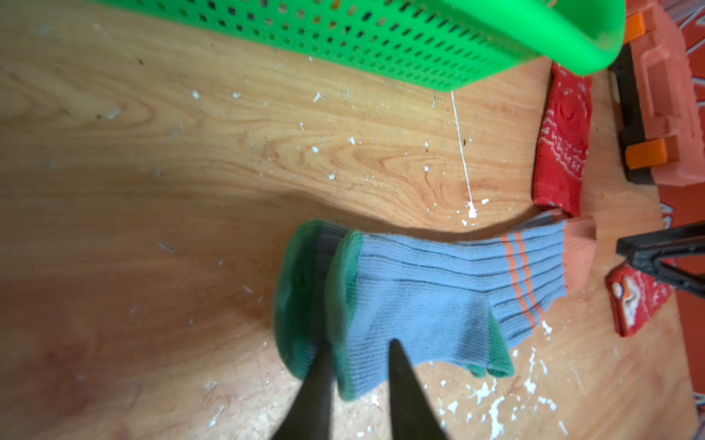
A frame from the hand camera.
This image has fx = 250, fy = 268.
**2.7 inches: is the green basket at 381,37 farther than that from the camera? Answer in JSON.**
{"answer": true}

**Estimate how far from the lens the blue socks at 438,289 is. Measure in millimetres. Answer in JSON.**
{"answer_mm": 160}

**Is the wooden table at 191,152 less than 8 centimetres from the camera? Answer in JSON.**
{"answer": false}

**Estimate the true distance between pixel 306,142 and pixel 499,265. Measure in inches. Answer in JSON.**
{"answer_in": 6.7}

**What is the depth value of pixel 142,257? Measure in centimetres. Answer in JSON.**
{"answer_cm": 10.4}

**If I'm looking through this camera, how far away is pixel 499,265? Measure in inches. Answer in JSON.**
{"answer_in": 7.7}

